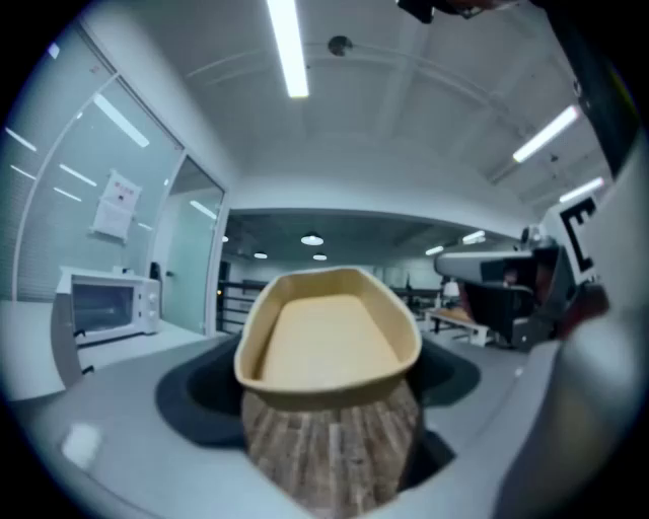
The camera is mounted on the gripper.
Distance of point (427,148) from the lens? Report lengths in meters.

2.30 meters

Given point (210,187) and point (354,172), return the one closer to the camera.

point (210,187)

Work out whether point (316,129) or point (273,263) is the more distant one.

point (273,263)

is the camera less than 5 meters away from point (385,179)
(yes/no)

yes

